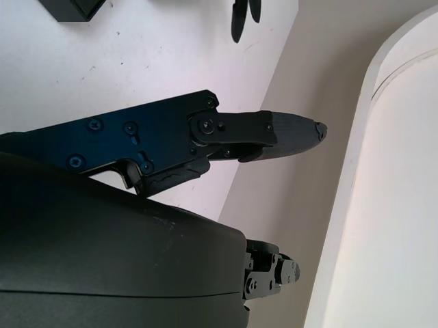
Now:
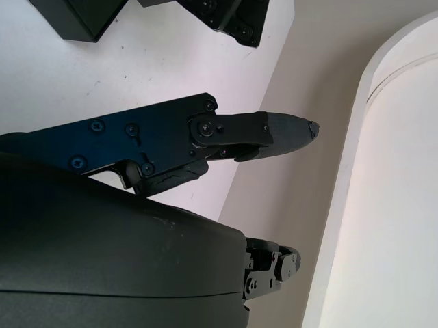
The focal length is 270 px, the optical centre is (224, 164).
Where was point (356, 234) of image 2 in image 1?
[361, 231]
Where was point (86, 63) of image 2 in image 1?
[80, 47]
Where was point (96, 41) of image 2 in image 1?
[88, 20]
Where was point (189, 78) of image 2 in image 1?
[189, 69]
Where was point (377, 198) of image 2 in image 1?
[383, 194]
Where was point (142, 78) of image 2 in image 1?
[140, 66]
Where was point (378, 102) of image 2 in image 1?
[384, 97]
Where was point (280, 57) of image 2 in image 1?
[284, 52]
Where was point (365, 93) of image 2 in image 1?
[371, 88]
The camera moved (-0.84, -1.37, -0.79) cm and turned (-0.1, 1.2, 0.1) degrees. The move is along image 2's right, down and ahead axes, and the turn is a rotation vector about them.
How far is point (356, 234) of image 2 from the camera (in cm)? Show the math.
Match in image 1: (361, 231)
Lens distortion: small
Without the rotation = (361, 231) rotated by (0.1, -1.2, -0.1) degrees = (354, 230)
Shift in y = 230 - 234 = -4 px, too small to triangulate
Depth: about 66.7 cm
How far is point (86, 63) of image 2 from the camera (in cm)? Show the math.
Match in image 1: (80, 47)
Lens distortion: small
Without the rotation = (80, 47) rotated by (0.1, -1.2, -0.1) degrees = (72, 45)
Shift in y = 45 - 63 = -18 px
Pixels from centre = 45 - 164 = -119 px
Depth = (focal length * move down - pixels from centre * move ahead) / shift = (270 * (-1.37) - (-119) * (-0.79)) / (-18) = (-369.9 - 94.01) / (-18) = -463.91 / (-18) = 25.8 cm
